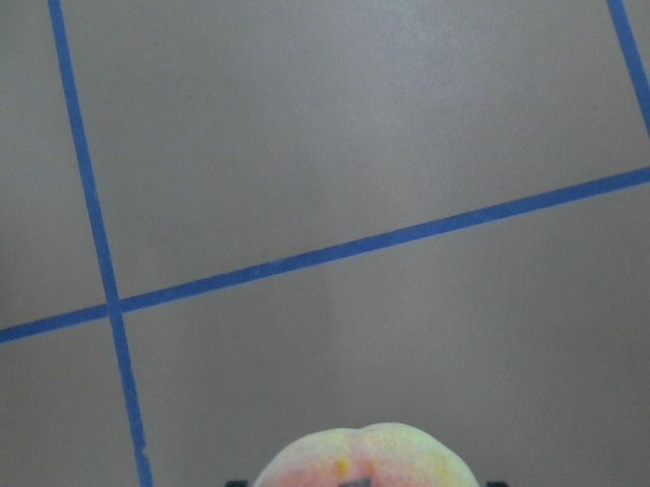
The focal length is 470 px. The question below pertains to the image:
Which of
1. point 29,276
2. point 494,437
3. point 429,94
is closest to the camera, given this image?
point 494,437

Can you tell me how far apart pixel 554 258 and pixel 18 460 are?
1.333ft

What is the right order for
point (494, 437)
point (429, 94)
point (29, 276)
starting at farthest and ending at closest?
point (29, 276) → point (429, 94) → point (494, 437)

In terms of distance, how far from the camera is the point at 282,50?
342 mm

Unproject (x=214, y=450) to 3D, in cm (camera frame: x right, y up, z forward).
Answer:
(-7.7, -14.6, 32.6)

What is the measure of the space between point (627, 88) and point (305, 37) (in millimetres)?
224

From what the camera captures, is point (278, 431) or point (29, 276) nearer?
point (278, 431)

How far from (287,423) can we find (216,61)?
0.27 m

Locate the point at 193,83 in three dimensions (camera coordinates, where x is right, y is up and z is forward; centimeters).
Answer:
(-9.8, 11.8, 34.8)

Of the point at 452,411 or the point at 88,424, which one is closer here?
the point at 452,411

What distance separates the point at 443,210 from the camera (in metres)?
0.32

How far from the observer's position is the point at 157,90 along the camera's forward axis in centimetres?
35.1

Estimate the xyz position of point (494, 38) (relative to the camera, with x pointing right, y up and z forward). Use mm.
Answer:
(118, 142, 326)

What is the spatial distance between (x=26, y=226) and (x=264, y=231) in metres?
0.18

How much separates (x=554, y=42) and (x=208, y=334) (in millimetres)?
315

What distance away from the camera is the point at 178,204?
1.123ft

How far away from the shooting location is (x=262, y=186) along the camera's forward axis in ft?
1.10

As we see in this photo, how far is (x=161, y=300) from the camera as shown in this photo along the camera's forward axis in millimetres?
338

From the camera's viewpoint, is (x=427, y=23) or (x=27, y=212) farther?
(x=27, y=212)

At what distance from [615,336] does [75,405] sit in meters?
0.38

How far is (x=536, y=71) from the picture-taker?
0.32m

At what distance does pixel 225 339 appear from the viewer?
0.33m

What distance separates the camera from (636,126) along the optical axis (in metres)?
0.31
